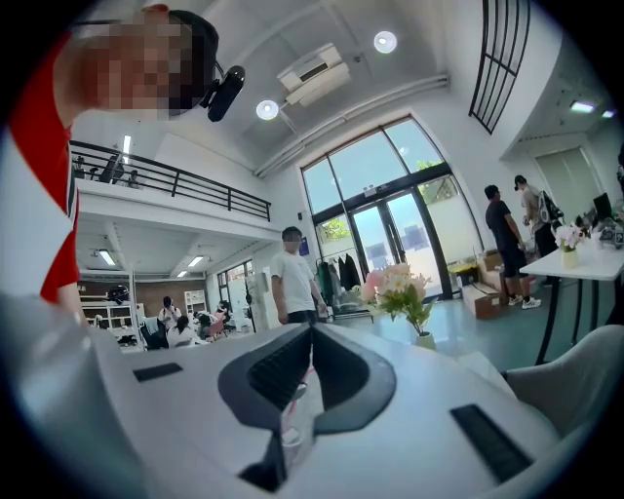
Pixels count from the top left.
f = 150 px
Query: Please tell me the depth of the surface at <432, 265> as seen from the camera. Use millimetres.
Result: Roughly 2500 millimetres.
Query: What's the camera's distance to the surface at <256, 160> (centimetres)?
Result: Roughly 425.0 centimetres.
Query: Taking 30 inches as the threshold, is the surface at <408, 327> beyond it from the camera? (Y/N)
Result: Y.
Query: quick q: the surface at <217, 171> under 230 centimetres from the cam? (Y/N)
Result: N.
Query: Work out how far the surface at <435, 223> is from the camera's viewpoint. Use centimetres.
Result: Roughly 250.0 centimetres.
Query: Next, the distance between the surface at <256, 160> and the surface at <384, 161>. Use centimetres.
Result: Roughly 387.2 centimetres.
